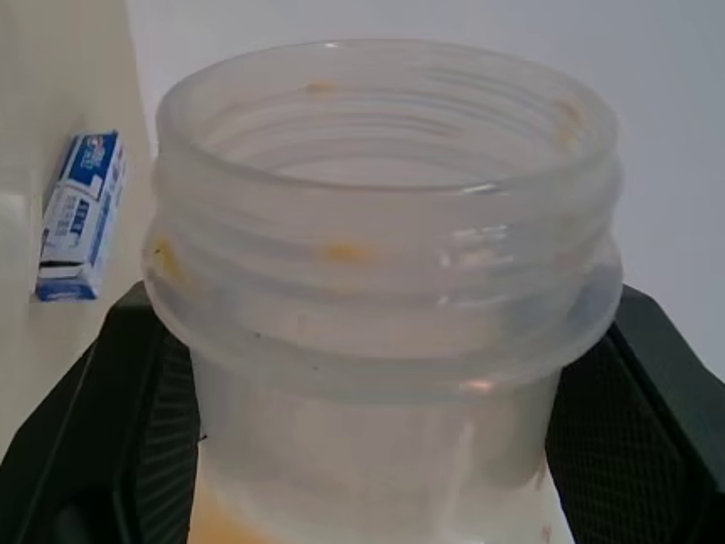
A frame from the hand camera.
Measured from the camera, the spot at pixel 73,197 is 41.6 cm away.
Taking depth into account, the spot at pixel 73,197 and the spot at pixel 243,435 are 38.7 cm apart.
Judging by eye, the spot at pixel 525,400 is 7.6 cm from the camera.
From the viewpoint of this photo, the spot at pixel 84,383 is 6.5 cm away.
Between the spot at pixel 49,285 and the spot at pixel 254,534, the one that lies farther from the camera is the spot at pixel 49,285.
